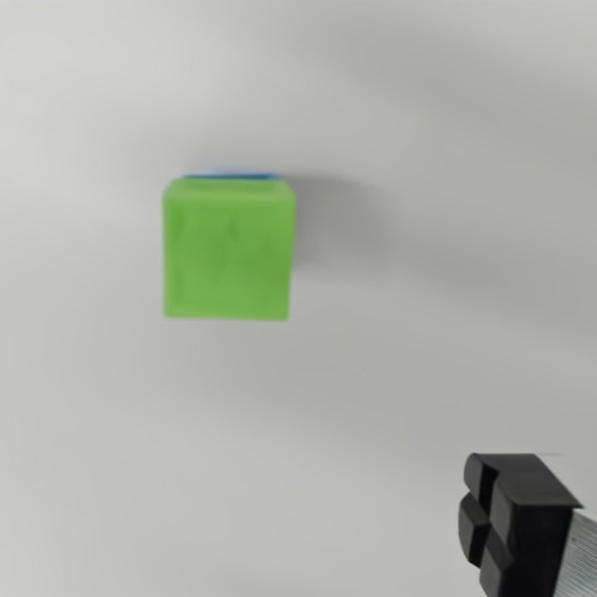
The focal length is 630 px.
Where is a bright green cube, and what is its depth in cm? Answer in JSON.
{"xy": [229, 226], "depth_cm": 26.1}
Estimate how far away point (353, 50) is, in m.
0.34
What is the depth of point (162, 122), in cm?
35.2
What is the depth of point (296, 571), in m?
0.43
